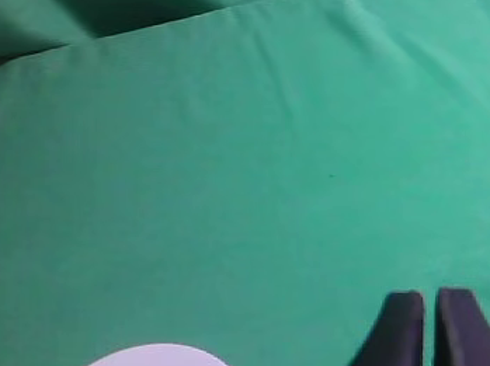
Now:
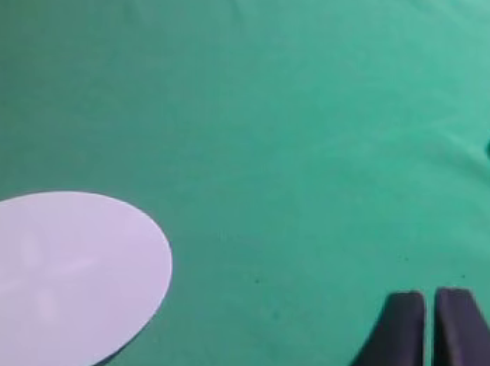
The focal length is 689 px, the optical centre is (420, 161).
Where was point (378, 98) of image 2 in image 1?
[426, 218]
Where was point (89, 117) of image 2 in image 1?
[158, 243]
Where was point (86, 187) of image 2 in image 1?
[165, 329]
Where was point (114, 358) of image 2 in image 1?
out of view
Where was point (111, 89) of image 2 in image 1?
[175, 208]
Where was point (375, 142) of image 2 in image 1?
[427, 272]
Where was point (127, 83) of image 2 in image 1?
[189, 200]
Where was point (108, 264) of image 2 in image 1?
out of view
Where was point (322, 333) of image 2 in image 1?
out of view
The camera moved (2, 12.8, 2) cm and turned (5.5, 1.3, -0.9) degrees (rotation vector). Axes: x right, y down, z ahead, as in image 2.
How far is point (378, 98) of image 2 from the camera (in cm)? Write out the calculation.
Match in image 1: (426, 218)
Lens distortion: small
With the camera's turn undone = (426, 218) rotated by (-5.5, -1.3, 0.9) degrees = (409, 285)
Parallax in y = 285 − 98 = 187 px
Pixels from centre = 285 − 161 = 124 px
Depth = (focal length × move down − pixels from centre × move ahead) / parallax = (689 × 12.8 − 124 × 2) / 187 = (8819.2 − 248) / 187 = 8571.2 / 187 = 45.8 cm
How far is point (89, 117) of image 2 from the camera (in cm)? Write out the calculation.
Match in image 1: (158, 243)
Lens distortion: small
With the camera's turn undone = (158, 243) rotated by (-5.5, -1.3, 0.9) degrees = (134, 308)
Parallax in y = 308 − 117 = 191 px
Pixels from centre = 308 − 161 = 147 px
Depth = (focal length × move down − pixels from centre × move ahead) / parallax = (689 × 12.8 − 147 × 2) / 191 = (8819.2 − 294) / 191 = 8525.2 / 191 = 44.6 cm
